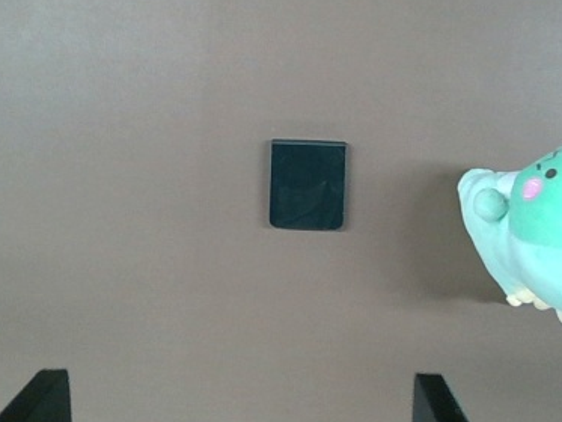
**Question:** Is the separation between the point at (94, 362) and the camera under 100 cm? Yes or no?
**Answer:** yes

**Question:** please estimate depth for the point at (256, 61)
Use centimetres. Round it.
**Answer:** 55 cm

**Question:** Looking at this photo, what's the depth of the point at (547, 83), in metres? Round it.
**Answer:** 0.54 m

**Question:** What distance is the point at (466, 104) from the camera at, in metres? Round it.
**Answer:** 0.55 m

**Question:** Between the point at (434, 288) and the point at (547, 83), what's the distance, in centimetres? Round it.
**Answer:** 22 cm

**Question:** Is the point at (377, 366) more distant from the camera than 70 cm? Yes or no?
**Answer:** no

